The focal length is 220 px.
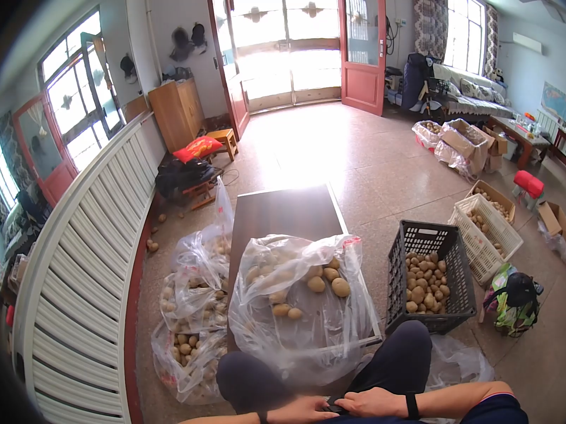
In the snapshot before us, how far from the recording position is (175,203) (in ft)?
5.255

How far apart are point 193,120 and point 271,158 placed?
0.883 m

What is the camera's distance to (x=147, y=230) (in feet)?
4.379

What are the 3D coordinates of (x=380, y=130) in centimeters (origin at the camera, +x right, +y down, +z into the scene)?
(102.6, -89.4, 205.7)

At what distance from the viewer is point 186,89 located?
171.3cm

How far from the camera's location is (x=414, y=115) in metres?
2.169

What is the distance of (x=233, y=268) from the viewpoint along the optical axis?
872 mm

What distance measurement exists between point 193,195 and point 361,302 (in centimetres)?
140.6

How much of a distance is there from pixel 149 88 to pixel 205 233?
1.468 metres

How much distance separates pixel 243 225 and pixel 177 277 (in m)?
0.467

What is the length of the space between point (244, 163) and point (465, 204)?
5.721ft

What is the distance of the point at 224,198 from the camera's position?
40.68 inches

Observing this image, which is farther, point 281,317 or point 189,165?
point 189,165

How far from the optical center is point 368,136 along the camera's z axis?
200.1 centimetres

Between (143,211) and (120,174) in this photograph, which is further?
(143,211)

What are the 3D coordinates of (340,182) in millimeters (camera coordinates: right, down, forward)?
(418, -216, 1553)

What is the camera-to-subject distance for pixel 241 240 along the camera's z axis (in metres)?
0.966

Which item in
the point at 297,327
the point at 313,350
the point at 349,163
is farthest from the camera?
the point at 349,163

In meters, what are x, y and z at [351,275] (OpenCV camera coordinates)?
(0.232, 0.217, 0.697)

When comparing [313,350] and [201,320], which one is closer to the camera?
[313,350]

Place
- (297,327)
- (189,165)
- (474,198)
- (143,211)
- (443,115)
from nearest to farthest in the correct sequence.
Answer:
1. (297,327)
2. (474,198)
3. (143,211)
4. (189,165)
5. (443,115)

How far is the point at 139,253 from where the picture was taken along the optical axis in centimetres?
118.9

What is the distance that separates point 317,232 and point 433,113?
234.7cm
